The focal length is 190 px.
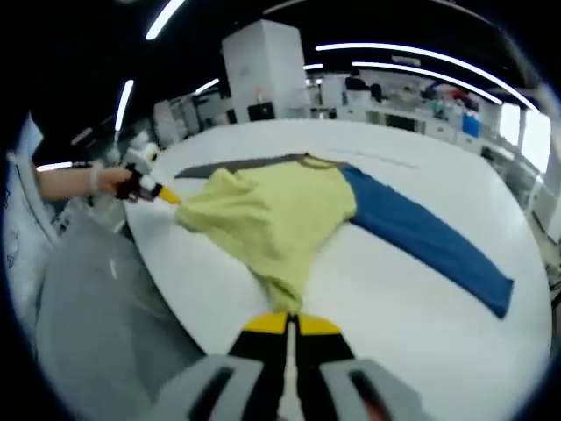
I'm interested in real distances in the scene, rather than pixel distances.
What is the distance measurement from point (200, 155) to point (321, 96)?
2.21 m

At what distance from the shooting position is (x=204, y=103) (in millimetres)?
4282

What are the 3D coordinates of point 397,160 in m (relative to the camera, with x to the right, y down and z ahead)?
(0.308, -0.188, 0.433)

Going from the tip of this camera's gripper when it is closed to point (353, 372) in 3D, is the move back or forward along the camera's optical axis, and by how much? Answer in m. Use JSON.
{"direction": "back", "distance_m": 0.076}

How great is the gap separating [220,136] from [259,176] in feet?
2.95

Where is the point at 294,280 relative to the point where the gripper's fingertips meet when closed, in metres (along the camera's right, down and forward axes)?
(-0.006, 0.002, 0.066)

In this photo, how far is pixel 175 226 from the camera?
31.6cm

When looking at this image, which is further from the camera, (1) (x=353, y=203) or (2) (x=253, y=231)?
(1) (x=353, y=203)

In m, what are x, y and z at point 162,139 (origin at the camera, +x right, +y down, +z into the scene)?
(-3.743, -2.594, 4.054)

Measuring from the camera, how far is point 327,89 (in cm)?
191.6

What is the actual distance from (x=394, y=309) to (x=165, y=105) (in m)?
6.35

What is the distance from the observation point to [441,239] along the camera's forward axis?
0.21 meters

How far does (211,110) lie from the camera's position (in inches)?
172.33

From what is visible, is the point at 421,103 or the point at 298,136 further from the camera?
the point at 421,103

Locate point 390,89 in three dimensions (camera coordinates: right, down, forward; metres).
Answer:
(3.075, -4.187, 3.748)

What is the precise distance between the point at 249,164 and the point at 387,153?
16.86 inches

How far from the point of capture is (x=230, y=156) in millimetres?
607

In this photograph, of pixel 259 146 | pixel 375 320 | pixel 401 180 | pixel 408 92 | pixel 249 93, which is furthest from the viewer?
pixel 408 92

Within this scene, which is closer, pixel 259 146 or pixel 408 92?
pixel 259 146

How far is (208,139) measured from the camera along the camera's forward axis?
1.09 metres

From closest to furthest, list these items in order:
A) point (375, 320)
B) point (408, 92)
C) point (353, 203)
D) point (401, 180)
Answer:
point (375, 320) → point (353, 203) → point (401, 180) → point (408, 92)

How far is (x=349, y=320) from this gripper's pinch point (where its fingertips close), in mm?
66

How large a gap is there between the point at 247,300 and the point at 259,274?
0.112 feet

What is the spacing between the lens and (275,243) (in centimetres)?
22.1

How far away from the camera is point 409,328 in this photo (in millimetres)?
133

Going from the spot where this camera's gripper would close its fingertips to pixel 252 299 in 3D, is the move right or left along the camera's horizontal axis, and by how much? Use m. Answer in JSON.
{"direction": "left", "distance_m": 0.052}

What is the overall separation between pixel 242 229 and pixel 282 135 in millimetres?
653
